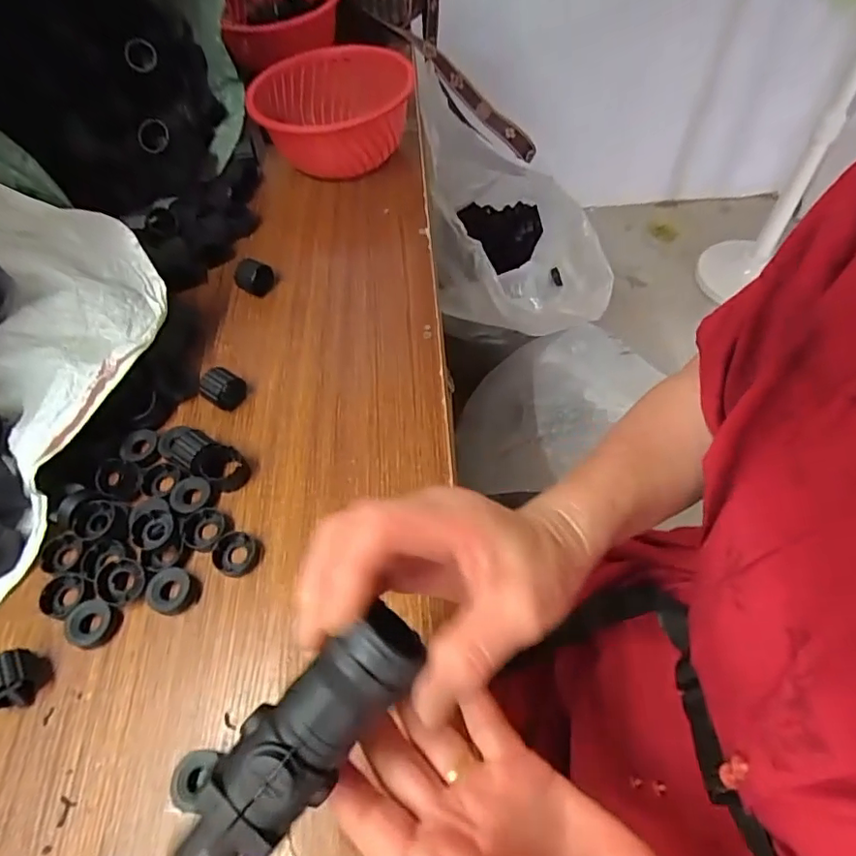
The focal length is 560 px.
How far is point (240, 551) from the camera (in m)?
0.384
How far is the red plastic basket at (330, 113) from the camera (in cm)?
64.2
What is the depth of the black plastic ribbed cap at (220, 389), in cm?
46.0
